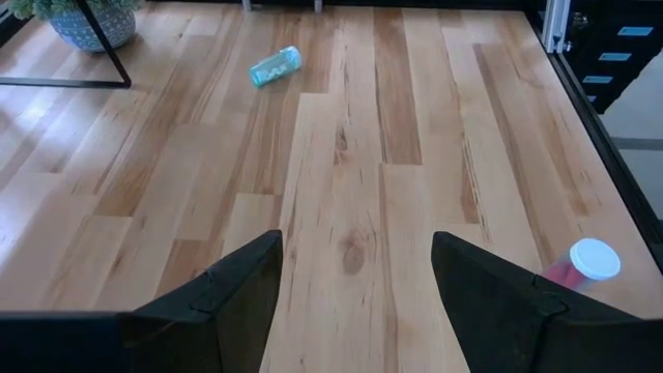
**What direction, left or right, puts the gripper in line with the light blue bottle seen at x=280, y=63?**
left

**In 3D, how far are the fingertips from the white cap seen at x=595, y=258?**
0.190m

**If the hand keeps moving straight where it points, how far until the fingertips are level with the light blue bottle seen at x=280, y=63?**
0.335m

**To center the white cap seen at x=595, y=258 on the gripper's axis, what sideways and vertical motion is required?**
0.157m right, then 0.059m down

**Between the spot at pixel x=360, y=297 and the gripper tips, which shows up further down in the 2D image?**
the spot at pixel x=360, y=297

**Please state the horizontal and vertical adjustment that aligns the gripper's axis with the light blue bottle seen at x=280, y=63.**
0.076m left, then 0.060m up

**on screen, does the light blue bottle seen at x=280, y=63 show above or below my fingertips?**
above

